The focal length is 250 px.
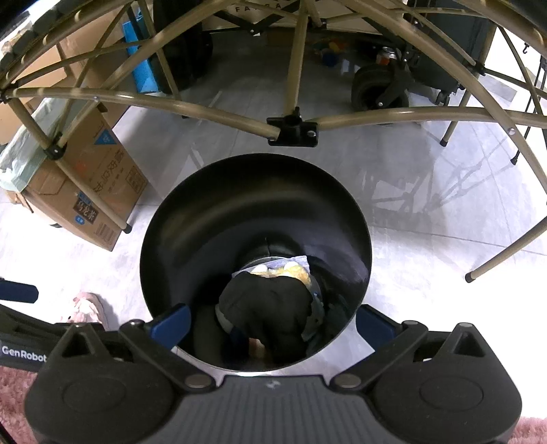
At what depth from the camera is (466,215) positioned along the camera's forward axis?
51.4cm

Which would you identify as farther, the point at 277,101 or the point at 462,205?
the point at 277,101

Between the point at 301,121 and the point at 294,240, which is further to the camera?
the point at 294,240

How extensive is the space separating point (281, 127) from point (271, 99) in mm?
612

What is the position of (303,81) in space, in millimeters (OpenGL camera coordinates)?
(101, 584, -755)

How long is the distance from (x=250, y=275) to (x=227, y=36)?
1400 millimetres

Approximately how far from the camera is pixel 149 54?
0.154 meters

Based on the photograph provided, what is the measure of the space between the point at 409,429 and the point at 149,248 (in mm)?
254

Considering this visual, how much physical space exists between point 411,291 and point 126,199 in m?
0.688

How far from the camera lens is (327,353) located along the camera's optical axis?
0.429 meters

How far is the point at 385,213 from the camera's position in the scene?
1.745 feet

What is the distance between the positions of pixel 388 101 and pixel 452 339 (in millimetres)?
685

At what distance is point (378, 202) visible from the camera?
21.42 inches

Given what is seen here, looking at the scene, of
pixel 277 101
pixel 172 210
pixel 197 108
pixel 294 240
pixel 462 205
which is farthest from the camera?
pixel 277 101

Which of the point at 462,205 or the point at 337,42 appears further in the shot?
the point at 337,42

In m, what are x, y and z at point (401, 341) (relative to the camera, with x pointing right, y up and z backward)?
(0.043, -0.031, -0.073)

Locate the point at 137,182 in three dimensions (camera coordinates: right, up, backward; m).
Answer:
(-0.356, 0.168, -0.578)

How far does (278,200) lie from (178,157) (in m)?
0.457

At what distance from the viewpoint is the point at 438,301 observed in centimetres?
44.5

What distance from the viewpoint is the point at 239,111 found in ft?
2.302

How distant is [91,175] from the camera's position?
0.418 metres

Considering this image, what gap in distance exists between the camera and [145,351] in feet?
0.215

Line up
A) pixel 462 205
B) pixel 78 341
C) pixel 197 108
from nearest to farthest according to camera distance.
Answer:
pixel 78 341 < pixel 197 108 < pixel 462 205
